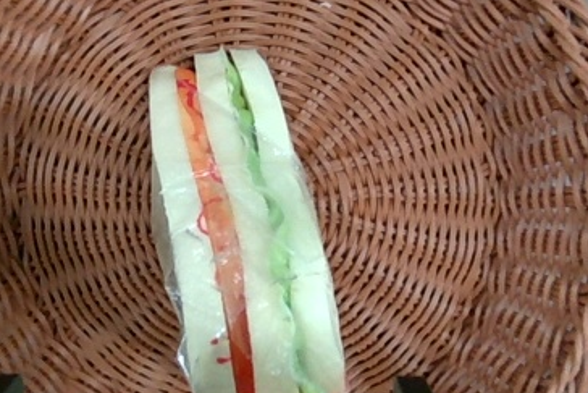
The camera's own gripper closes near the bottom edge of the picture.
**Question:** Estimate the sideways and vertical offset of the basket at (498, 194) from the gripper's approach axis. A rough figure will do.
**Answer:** You'd move 12 cm to the right and 3 cm up.

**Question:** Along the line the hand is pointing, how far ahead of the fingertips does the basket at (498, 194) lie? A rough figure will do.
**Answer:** About 12 cm.

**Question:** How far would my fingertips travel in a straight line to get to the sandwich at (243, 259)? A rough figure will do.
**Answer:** The gap is 4 cm.

